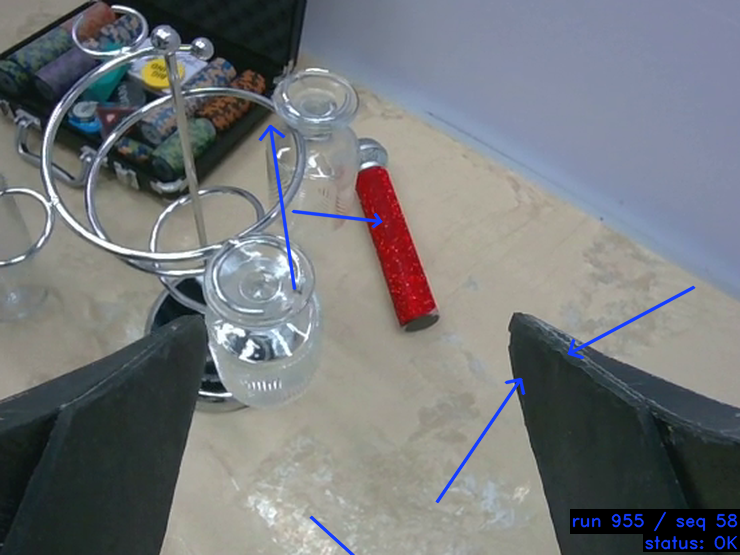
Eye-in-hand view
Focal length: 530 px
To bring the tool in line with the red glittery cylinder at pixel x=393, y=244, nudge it right.
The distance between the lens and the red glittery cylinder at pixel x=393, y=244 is 53.6 cm.
